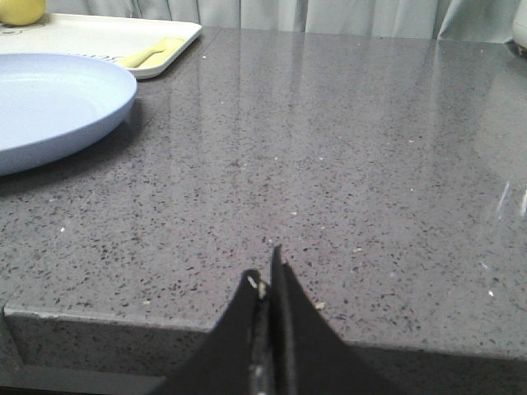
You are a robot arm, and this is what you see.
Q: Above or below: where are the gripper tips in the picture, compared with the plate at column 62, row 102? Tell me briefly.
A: In the picture, the gripper tips are below the plate at column 62, row 102.
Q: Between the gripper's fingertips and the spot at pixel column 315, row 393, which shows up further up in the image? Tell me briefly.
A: In the image, the gripper's fingertips appear further up.
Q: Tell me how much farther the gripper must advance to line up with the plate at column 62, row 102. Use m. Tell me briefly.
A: 0.279 m in the pointing direction.
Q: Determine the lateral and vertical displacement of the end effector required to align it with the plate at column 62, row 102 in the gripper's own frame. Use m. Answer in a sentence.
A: Translate 0.186 m to the left and 0.013 m up.
